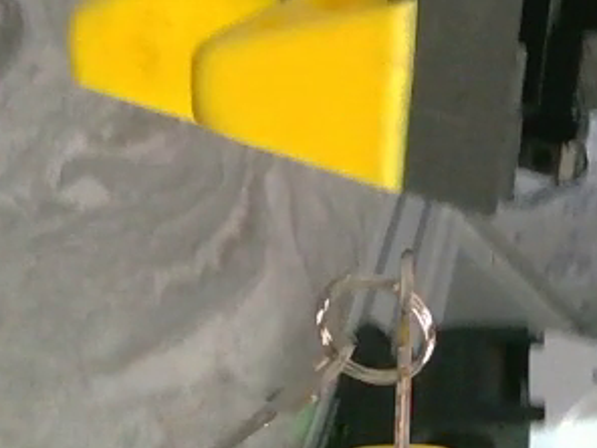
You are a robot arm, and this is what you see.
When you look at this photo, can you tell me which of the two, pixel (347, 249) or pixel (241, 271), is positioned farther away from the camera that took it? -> pixel (347, 249)
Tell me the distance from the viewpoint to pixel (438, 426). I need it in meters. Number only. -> 0.412
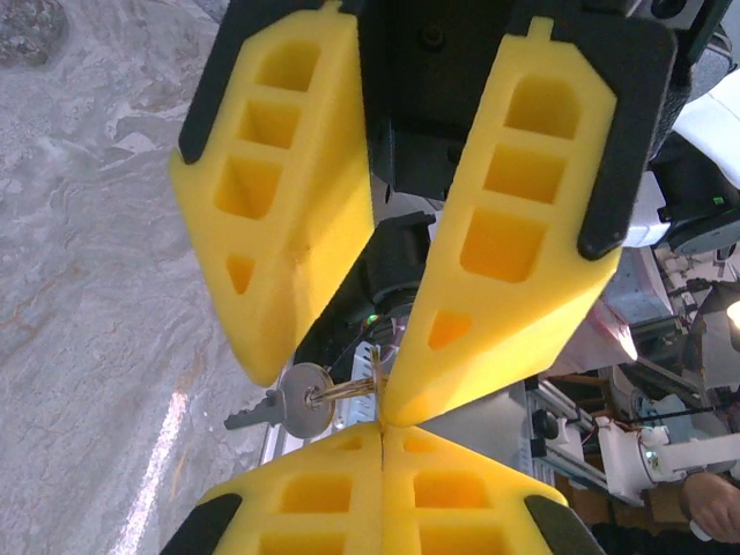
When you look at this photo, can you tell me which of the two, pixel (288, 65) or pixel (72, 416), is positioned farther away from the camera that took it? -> pixel (72, 416)
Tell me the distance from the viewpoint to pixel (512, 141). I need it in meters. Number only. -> 0.073
